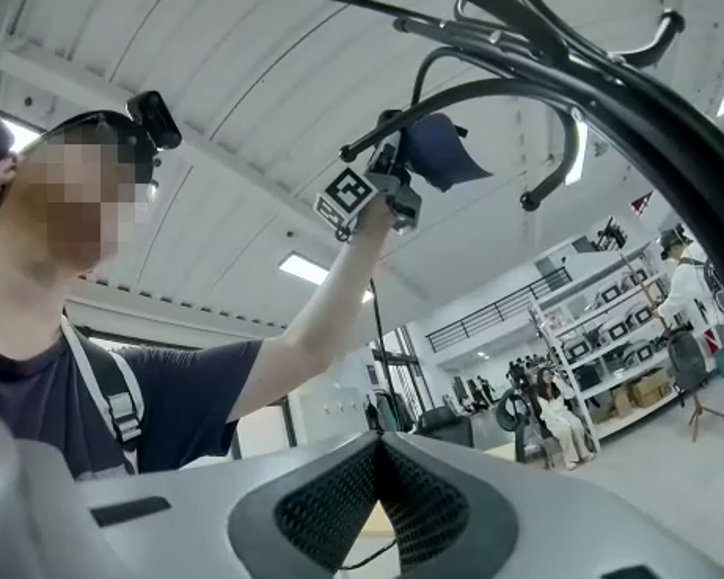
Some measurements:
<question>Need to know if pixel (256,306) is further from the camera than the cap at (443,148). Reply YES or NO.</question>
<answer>YES.</answer>
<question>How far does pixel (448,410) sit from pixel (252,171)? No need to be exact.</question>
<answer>223 centimeters.</answer>
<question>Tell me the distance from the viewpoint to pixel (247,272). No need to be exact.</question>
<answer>225 centimeters.</answer>
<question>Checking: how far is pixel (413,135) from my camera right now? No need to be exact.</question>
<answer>36 centimeters.</answer>
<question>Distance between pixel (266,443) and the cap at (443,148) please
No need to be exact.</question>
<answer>335 centimeters.</answer>
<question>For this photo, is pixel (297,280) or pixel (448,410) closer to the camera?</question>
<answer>Pixel (448,410).</answer>
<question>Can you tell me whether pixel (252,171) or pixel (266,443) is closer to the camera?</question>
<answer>Pixel (252,171).</answer>
